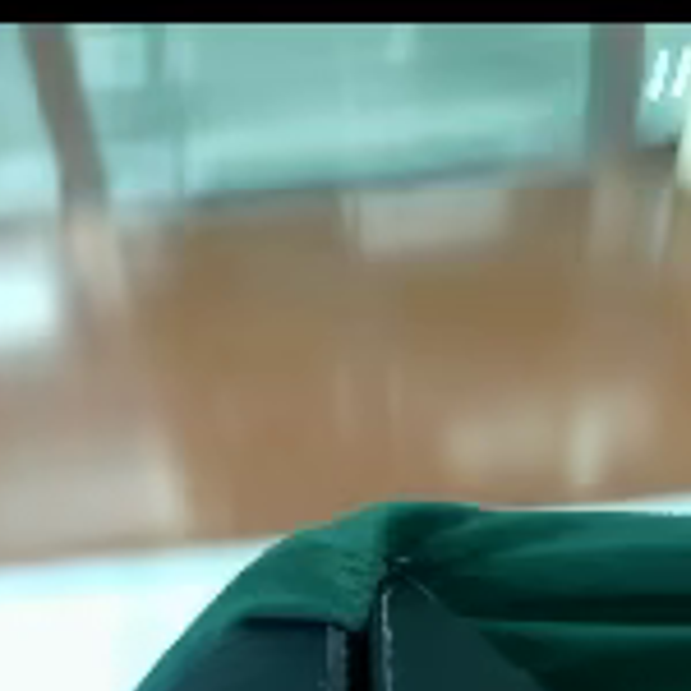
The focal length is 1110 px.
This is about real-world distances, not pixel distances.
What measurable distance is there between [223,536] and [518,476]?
26.3 centimetres

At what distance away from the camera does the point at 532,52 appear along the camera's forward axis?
157.0cm

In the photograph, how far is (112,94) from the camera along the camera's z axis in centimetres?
154.6

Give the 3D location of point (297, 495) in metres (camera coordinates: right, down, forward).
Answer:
(-0.043, 0.132, 0.970)

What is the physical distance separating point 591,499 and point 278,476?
277 millimetres

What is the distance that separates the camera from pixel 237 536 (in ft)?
3.07

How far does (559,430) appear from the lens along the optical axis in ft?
3.33

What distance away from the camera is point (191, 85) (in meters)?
1.55

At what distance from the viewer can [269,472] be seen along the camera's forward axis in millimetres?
1000

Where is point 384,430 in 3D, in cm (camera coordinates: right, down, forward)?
(3.7, 8.0, 103.5)

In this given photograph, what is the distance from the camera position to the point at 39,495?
101.0 cm

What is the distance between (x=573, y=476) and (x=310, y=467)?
234 millimetres

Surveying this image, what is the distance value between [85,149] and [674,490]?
97.2cm

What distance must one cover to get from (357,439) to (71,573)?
0.29 metres

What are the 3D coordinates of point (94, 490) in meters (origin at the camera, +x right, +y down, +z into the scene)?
(-0.228, 0.132, 1.006)

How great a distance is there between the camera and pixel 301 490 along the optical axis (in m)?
0.97

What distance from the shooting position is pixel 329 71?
1.56m
